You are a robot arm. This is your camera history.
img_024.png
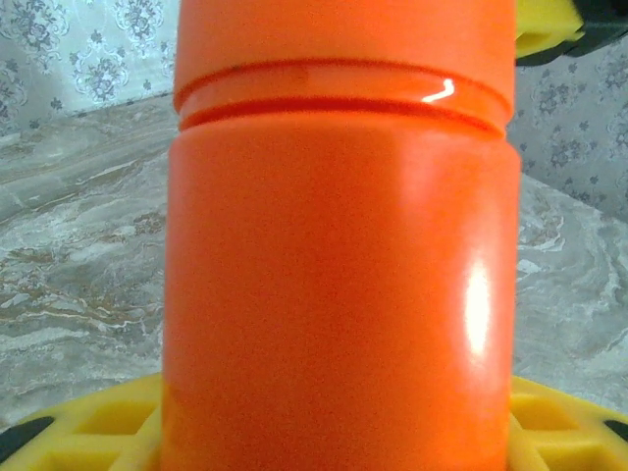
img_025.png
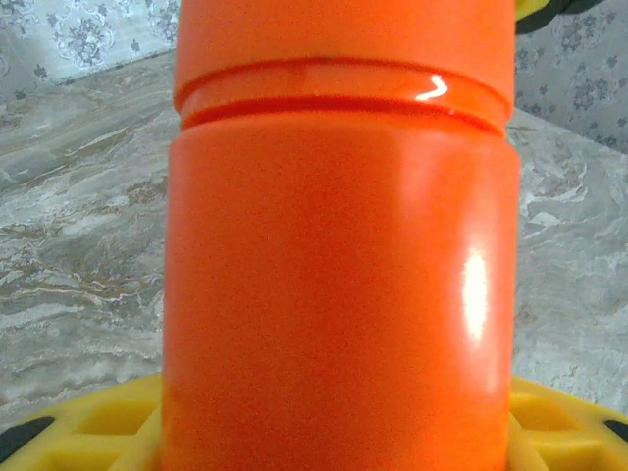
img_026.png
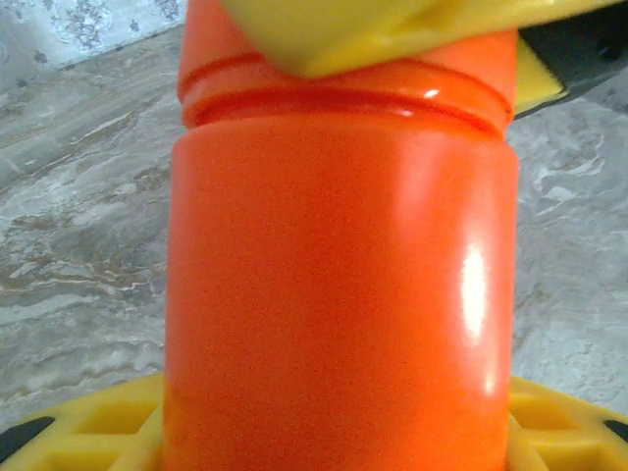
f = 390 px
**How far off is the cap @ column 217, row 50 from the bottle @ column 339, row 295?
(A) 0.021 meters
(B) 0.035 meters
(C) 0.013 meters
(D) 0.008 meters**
(B) 0.035 meters

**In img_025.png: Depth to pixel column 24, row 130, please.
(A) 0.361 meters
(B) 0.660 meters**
(A) 0.361 meters

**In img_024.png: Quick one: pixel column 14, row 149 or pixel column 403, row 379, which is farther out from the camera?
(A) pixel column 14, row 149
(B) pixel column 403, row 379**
(A) pixel column 14, row 149

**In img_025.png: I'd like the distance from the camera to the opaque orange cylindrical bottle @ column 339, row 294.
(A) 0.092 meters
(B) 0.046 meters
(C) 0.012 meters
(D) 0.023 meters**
(B) 0.046 meters

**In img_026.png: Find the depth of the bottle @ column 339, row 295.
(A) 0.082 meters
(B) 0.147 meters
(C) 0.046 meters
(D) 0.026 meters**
(C) 0.046 meters

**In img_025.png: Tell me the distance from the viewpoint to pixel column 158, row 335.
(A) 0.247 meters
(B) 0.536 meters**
(A) 0.247 meters

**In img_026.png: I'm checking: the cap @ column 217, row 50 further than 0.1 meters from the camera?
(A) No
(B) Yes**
(A) No

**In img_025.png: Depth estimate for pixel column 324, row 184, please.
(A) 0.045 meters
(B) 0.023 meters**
(A) 0.045 meters

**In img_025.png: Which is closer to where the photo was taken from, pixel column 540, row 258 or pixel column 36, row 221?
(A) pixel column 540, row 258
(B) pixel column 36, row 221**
(B) pixel column 36, row 221

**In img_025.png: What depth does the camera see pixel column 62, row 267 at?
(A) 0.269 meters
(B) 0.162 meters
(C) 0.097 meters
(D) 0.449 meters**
(A) 0.269 meters

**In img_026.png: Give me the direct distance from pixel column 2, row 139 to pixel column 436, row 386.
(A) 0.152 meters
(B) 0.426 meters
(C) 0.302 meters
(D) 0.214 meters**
(B) 0.426 meters

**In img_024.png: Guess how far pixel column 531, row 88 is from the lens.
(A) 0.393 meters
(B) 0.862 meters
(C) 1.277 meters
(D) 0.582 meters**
(D) 0.582 meters

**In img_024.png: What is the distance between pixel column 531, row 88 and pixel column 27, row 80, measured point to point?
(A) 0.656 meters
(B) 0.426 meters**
(A) 0.656 meters

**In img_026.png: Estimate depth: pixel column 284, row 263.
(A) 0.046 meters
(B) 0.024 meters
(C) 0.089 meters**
(A) 0.046 meters

